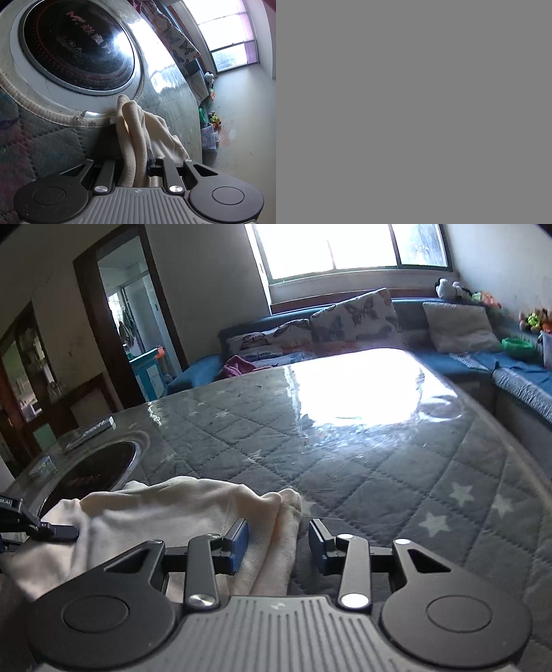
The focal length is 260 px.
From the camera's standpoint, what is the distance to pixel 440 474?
189 millimetres

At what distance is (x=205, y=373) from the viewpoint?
4.923 ft

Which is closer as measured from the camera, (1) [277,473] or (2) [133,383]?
(1) [277,473]

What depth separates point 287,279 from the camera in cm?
225.7

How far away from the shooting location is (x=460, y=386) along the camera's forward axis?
116.8 cm

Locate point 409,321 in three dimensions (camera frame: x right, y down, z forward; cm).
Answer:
(99.4, -96.3, 160.7)

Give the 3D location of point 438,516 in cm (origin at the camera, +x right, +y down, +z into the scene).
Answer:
(11.7, 4.8, 15.6)

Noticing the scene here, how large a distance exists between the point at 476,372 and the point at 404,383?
1.254m

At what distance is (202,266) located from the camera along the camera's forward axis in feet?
5.345

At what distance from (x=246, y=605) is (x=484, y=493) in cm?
20.1

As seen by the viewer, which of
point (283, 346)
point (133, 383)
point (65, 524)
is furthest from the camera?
point (133, 383)

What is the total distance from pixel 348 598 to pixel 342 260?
2934 millimetres

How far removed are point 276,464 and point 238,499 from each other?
99mm

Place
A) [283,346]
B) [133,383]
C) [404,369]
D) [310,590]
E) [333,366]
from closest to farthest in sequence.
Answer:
1. [310,590]
2. [404,369]
3. [333,366]
4. [283,346]
5. [133,383]

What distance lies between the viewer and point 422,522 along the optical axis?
15.7cm

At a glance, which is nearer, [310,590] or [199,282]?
[310,590]

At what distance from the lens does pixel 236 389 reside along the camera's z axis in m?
0.503

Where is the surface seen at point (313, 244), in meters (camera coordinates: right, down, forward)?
(0.369, -2.097, 2.043)

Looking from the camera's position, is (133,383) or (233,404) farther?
(133,383)

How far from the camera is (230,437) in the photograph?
33.1 centimetres

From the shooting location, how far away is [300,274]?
2250mm

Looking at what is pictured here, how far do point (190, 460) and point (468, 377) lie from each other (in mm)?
1505

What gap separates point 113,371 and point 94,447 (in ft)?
7.189
